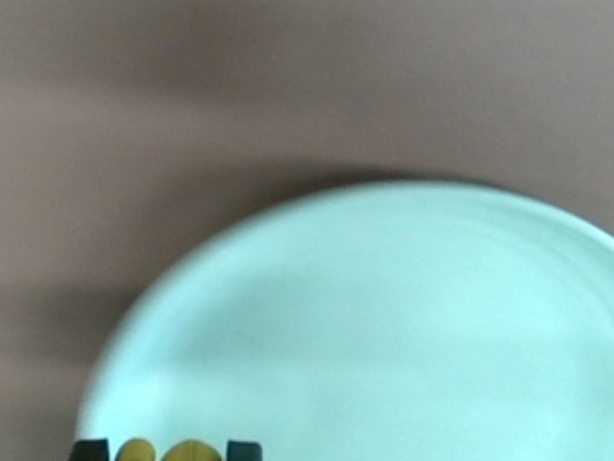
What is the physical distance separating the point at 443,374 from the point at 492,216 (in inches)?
2.39

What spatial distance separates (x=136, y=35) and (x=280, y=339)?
0.105m

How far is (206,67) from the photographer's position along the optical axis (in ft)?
0.700

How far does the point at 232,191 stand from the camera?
0.229m

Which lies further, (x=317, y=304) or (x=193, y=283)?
(x=317, y=304)

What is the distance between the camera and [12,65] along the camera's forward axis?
207 mm

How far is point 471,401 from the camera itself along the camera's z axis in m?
0.264

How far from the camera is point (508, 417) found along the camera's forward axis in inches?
10.52

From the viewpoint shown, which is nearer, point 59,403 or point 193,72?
point 193,72

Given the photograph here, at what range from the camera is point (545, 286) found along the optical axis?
0.806 ft

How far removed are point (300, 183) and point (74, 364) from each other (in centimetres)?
9.8

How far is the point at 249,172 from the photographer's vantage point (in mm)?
227

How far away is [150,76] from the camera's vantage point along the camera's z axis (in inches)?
8.37

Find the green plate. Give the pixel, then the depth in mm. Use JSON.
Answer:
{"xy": [471, 388], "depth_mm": 261}

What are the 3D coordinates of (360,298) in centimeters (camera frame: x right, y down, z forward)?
(1.6, 2.1, 24.3)

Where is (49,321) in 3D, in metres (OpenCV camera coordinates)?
(-0.085, 0.030, 0.241)

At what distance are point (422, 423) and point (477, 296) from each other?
0.167ft

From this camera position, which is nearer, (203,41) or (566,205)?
(203,41)
